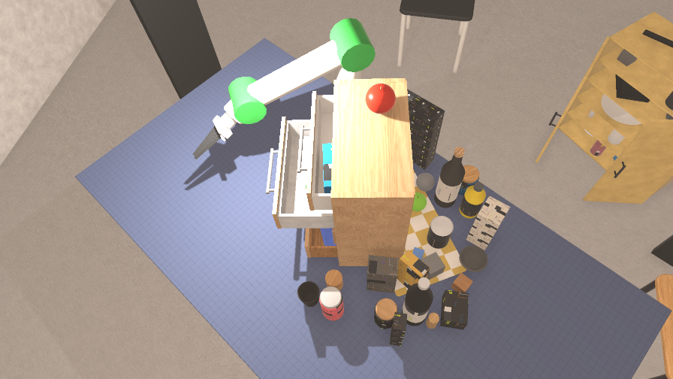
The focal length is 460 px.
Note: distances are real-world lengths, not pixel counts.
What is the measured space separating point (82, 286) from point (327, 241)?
5.447 feet

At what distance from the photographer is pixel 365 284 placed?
1.525 m

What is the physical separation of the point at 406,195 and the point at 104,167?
1.288 metres

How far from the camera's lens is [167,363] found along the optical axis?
7.451 ft

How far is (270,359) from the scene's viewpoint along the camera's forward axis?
1.420 m

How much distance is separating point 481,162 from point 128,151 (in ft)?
6.348

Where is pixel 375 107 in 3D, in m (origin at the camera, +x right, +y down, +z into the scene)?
(0.103, -0.220, 1.231)

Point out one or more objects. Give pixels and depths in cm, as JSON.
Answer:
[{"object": "ball", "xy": [425, 182], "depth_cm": 163.6}, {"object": "bowl", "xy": [473, 259], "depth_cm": 154.3}, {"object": "box", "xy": [454, 310], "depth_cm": 139.8}]

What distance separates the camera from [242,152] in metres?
1.822

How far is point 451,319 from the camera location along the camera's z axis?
1.384m

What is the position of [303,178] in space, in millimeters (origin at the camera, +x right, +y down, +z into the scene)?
(-103, -34, 1450)

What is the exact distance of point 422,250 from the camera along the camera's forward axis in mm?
1535

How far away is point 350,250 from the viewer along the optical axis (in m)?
1.440

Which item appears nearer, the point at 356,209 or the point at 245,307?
the point at 356,209

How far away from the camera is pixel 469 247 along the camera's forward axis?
5.081 ft

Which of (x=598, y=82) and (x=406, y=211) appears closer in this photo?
(x=406, y=211)

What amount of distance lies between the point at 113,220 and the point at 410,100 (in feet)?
6.543

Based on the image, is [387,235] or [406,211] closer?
[406,211]
